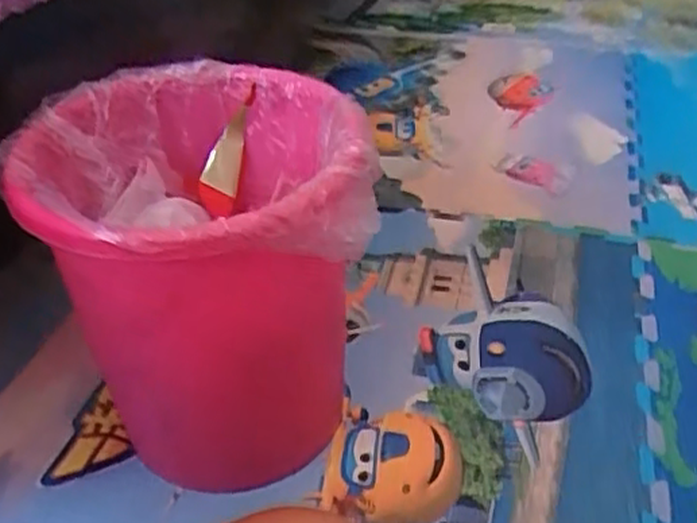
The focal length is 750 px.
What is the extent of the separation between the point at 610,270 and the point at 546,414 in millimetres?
213

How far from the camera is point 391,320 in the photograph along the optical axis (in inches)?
30.42

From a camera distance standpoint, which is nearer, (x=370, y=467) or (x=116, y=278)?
(x=116, y=278)

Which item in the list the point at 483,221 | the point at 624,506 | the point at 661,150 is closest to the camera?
the point at 624,506

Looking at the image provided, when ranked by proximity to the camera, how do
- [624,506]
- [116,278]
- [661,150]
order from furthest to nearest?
[661,150] → [624,506] → [116,278]

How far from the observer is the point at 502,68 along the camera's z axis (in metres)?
1.177

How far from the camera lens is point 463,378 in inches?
27.93

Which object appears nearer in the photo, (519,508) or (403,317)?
(519,508)

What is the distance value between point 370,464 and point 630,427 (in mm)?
225

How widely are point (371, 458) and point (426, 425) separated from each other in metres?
0.059

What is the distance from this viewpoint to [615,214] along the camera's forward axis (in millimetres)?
1041

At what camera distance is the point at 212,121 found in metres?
0.689

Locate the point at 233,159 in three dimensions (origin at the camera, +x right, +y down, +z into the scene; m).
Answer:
(-0.108, -0.096, 0.706)

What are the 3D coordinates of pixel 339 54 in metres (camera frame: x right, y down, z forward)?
(-0.019, -0.424, 1.537)

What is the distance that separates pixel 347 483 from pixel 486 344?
0.208m

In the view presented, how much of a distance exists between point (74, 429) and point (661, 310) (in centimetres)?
58.7

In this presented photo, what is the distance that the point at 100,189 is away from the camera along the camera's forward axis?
24.20 inches

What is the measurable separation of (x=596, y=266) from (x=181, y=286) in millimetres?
520

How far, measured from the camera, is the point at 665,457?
62.9 centimetres

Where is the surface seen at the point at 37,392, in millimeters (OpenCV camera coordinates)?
(-300, 127, 721)

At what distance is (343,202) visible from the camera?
0.495m

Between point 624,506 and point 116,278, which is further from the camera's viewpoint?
point 624,506

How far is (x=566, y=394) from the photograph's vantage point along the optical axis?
27.25 inches
